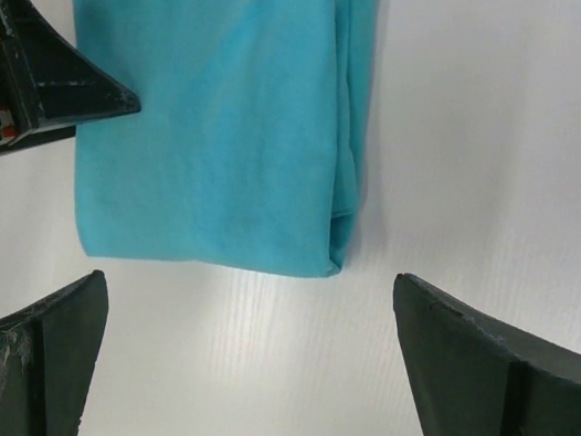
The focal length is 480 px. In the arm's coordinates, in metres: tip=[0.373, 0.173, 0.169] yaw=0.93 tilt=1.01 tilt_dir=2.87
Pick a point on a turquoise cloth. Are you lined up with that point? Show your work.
Turquoise cloth: at (228, 32)
Where the gripper would land if it went straight down: (380, 262)
Offset right in the picture ≈ -0.086 m
Offset up in the picture ≈ 0.143 m
Picture right, in the arm's axes = (cos(yaw), sin(yaw)) = (cos(0.93), sin(0.93)) = (0.598, 0.802)
Picture up, in the arm's axes = (-sin(yaw), cos(yaw)) = (-0.802, 0.598)
Move = offset right * picture right + offset up * picture up = -0.086 * (0.598, 0.802) + 0.143 * (-0.802, 0.598) = (-0.166, 0.017) m
Goal = tip + move = (0.373, 0.173) + (-0.166, 0.017) = (0.207, 0.190) m
Distance to move = sqrt((-0.166)^2 + 0.017^2) = 0.167 m
Lined up (within 0.02 m)? 0.167 >= 0.02, so no
